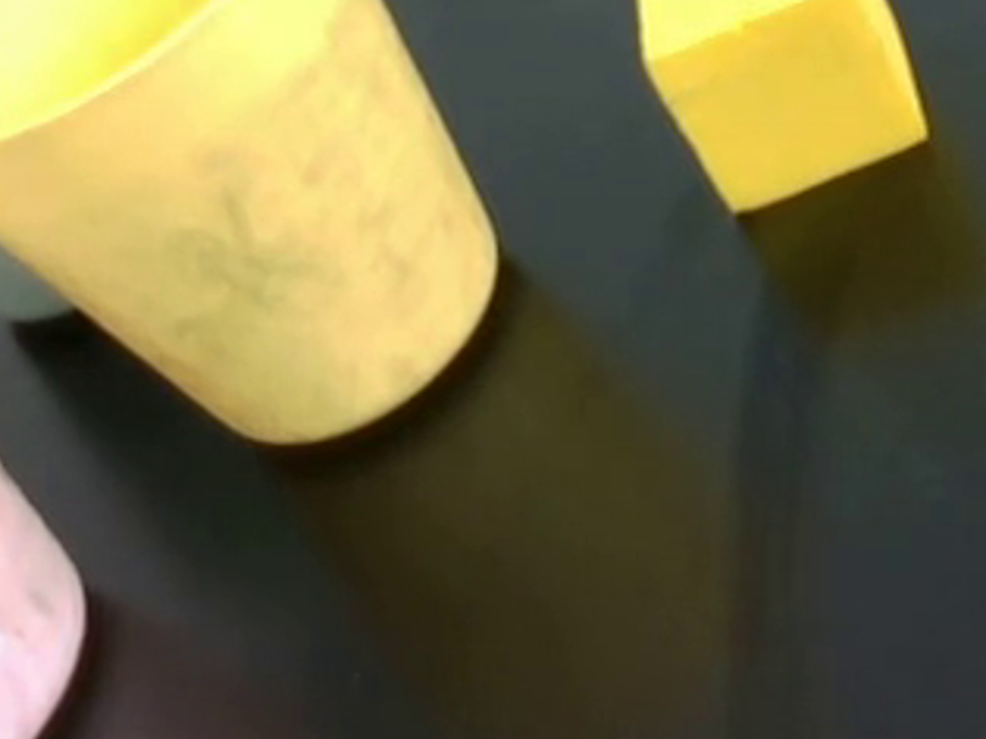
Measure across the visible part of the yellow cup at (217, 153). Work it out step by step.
True span ≈ 6.8 cm
Edge pixels: (23, 258), (404, 54)
Span in pixels = √((404 − 23)² + (258 − 54)²) = 432 px
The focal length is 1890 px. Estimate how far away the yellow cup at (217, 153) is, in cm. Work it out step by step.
Depth = focal length × true span ÷ span in pixels = 1890 × 6.8 ÷ 432 = 29.8 cm
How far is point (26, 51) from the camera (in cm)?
33.9
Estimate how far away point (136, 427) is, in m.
0.353
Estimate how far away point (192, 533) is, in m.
0.321
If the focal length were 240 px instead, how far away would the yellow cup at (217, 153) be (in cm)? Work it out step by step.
Depth = focal length × true span ÷ span in pixels = 240 × 6.8 ÷ 432 = 3.8 cm
